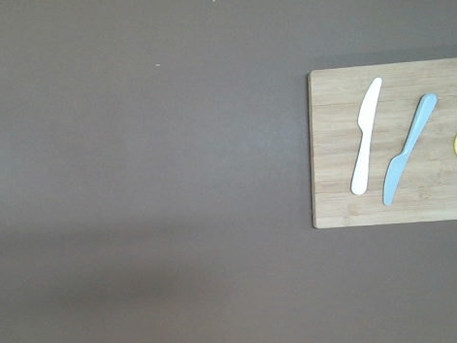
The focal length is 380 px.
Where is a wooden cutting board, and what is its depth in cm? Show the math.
Position in the image: (440, 187)
Opposite edges: (402, 64), (413, 222)
Span in the image = √((413 - 402)² + (222 - 64)²) = 158 px
Physical span ≈ 24.0 cm
Distance = focal length × physical span / span in the image = 380 × 24.0 / 158 = 57.7 cm
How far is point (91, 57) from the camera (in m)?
0.579
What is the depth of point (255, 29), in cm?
56.3
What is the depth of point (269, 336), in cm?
62.5
